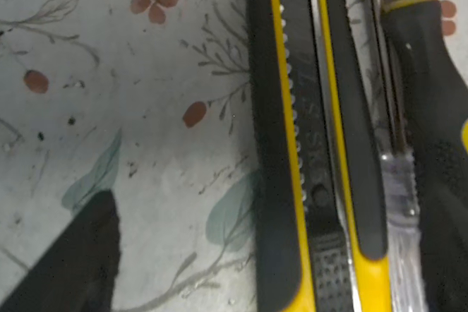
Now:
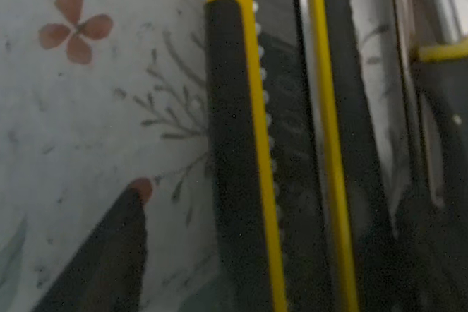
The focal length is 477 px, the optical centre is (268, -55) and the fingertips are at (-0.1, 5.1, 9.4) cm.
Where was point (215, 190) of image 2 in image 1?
[251, 108]
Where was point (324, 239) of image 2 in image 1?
[326, 135]
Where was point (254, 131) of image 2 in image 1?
[277, 60]
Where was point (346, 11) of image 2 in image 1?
out of view
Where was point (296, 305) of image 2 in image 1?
[307, 178]
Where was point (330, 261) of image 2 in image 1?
[330, 150]
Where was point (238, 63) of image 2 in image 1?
[267, 15]
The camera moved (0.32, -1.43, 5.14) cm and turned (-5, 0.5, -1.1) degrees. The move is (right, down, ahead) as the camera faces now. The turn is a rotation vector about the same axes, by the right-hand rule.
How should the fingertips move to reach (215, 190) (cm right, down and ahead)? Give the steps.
In image 1: (251, 108)
Lens distortion: small
Without the rotation = (251, 108) rotated by (5, -0.5, 1.1) degrees = (245, 62)
Shift in y = 62 − 190 = -128 px
Pixels from centre = 62 − (-55) = 117 px
Depth = (focal length × move down − pixels from centre × move ahead) ÷ shift = (477 × (-1.43) − 117 × 5.14) ÷ (-128) = (-682.11 − 601.38) ÷ (-128) = -1283.49 ÷ (-128) = 10.0 cm
Right of the camera ≈ -1.1 cm
Down from the camera ≈ 4.8 cm
Offset = (right, down, depth) − fingertips = (-1.1, 4.8, 10.0) − (-0.1, 5.1, 9.4) = (-1.0, -0.3, 0.6) cm
Would the fingertips close on that exact spot? maybe
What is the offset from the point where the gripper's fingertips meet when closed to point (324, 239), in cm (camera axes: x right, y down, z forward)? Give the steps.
In image 1: (326, 135)
Lens distortion: small
Without the rotation = (326, 135) rotated by (5, -0.5, 1.1) degrees = (317, 89)
Shift in y = 89 − 239 = -150 px
Pixels from centre = 89 − (-55) = 144 px
Depth = (focal length × move down − pixels from centre × move ahead) ÷ shift = (477 × (-1.43) − 144 × 5.14) ÷ (-150) = (-682.11 − 740.16) ÷ (-150) = -1422.27 ÷ (-150) = 9.5 cm
Right of the camera ≈ 1.1 cm
Down from the camera ≈ 5.5 cm
Offset = (right, down, depth) − fingertips = (1.1, 5.5, 9.5) − (-0.1, 5.1, 9.4) = (1.2, 0.4, 0.1) cm
Would the fingertips close on that exact spot? yes
